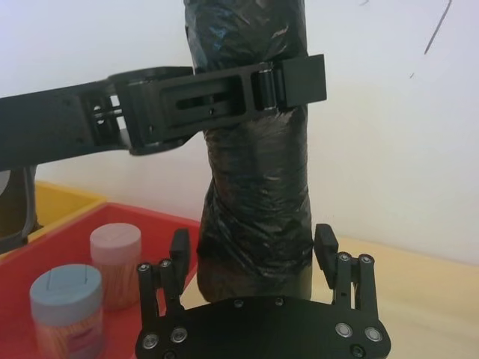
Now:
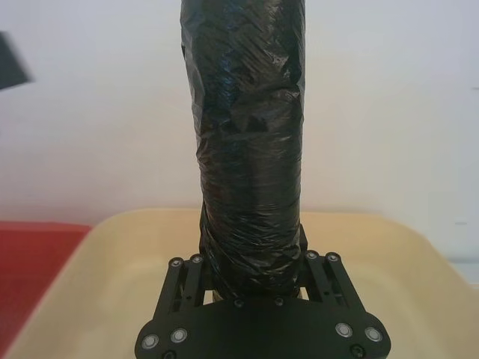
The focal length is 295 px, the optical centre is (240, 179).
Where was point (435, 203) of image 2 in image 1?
out of view
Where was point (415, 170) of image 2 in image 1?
out of view
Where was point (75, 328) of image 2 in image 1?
hidden
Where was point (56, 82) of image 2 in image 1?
hidden
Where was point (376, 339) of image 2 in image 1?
on the gripper
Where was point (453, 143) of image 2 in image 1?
out of view
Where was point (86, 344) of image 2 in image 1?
hidden
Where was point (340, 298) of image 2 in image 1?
on the gripper
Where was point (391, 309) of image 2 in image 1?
out of view
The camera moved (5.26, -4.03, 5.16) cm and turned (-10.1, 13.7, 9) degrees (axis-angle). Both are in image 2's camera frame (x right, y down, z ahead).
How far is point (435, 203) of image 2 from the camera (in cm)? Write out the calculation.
Same point in image 1: out of view, so can't triangulate
Depth ≈ 32.8 cm
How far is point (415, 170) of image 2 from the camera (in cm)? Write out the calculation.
Same point in image 1: out of view, so can't triangulate
Depth ≈ 30.6 cm
